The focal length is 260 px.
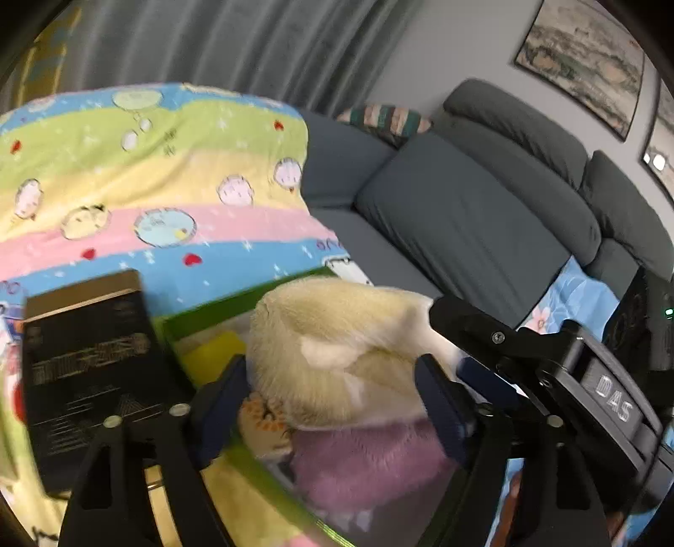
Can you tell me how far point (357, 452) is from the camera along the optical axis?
137 mm

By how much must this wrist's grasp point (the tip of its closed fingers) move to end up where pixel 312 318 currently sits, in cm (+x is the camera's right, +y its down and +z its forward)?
(-1.2, -1.8, 1.4)

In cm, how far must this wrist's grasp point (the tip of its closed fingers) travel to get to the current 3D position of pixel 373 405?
3.8

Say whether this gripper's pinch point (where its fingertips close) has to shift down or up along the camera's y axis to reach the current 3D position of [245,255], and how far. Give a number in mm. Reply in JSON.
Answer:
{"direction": "up", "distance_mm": 82}

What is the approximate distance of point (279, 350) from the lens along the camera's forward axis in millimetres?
138

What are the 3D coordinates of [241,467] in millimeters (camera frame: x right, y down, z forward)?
(-70, 135, 152)

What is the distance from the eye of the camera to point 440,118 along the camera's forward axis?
0.742m

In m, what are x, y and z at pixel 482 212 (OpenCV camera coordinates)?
(0.375, -0.190, 0.560)

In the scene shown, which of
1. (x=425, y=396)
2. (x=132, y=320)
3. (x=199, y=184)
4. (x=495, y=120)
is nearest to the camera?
(x=425, y=396)

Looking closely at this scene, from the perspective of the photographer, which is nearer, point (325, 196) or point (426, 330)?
point (426, 330)

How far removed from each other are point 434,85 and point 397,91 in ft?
0.640

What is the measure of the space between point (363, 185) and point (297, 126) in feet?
0.976

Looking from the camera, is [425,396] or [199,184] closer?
[425,396]

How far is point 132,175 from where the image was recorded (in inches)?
12.32

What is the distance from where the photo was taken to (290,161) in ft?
1.699

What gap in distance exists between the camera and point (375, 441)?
139 millimetres

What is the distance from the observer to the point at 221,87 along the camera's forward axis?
2.073 ft

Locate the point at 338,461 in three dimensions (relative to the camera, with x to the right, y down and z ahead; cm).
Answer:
(0.3, 10.8, 13.5)

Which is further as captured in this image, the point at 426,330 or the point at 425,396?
the point at 426,330

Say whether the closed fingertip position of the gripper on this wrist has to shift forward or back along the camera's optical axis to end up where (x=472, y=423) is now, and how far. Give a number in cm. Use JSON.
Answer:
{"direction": "back", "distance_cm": 6.5}

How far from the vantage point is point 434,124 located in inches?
29.81

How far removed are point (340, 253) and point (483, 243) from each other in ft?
1.158

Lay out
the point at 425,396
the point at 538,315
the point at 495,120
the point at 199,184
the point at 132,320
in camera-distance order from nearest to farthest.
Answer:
1. the point at 425,396
2. the point at 132,320
3. the point at 199,184
4. the point at 538,315
5. the point at 495,120

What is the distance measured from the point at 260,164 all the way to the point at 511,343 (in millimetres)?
528

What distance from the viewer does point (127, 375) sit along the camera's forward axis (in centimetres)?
10.7

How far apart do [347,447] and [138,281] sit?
18.7cm

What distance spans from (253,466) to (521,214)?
0.750 metres
